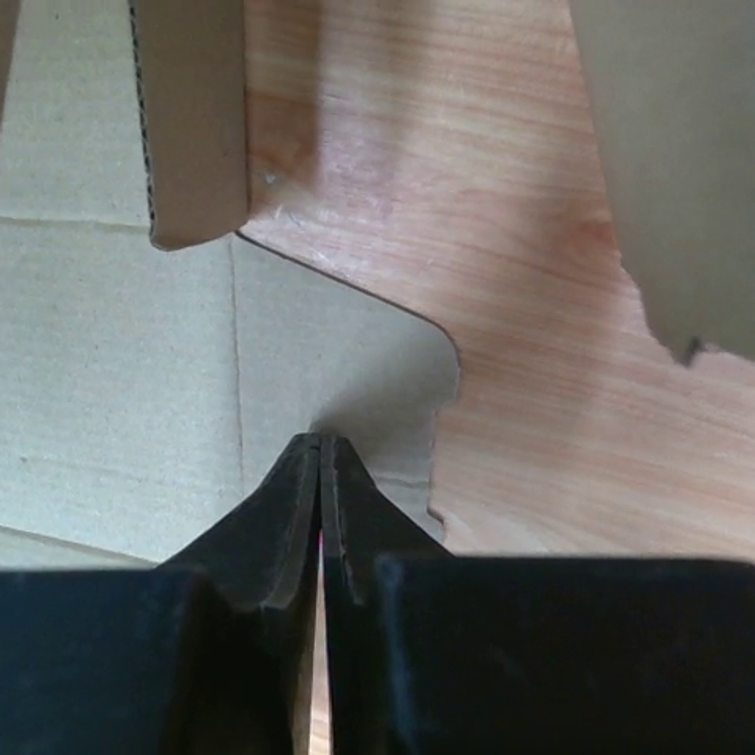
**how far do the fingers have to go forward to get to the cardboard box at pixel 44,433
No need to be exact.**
2 cm

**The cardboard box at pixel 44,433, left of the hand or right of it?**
Left

